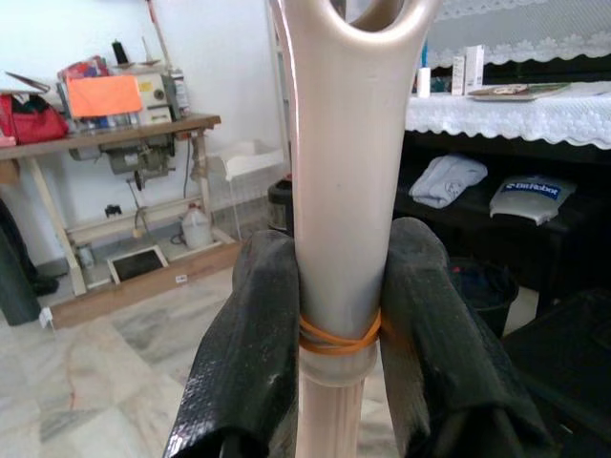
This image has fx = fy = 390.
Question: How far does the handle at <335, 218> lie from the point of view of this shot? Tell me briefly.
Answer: 7.5 cm from the camera.

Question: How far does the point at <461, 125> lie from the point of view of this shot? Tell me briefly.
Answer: 117.2 cm from the camera.

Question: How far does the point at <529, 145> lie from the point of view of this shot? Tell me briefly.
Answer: 104.5 cm from the camera.

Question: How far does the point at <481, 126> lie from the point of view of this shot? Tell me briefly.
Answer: 112.8 cm from the camera.

